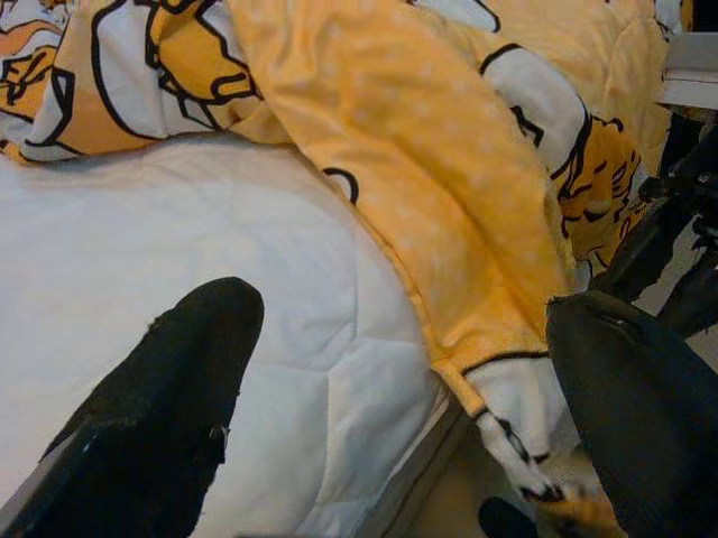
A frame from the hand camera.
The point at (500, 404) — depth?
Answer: about 30.3 cm
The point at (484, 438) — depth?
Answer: about 29.8 cm
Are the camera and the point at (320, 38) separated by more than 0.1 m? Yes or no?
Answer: yes
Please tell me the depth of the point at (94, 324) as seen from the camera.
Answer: about 29.4 cm
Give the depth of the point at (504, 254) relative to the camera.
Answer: about 34.9 cm
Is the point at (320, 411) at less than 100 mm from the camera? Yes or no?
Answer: no
